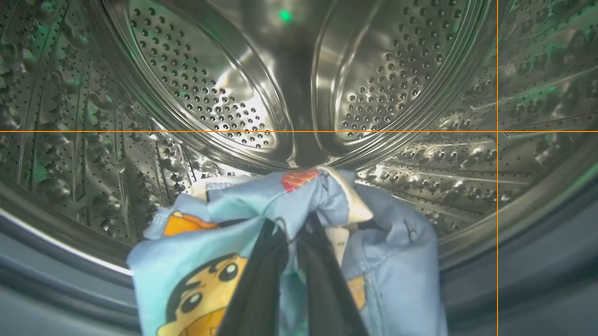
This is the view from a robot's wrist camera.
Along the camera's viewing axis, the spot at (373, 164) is 35.2 cm out.
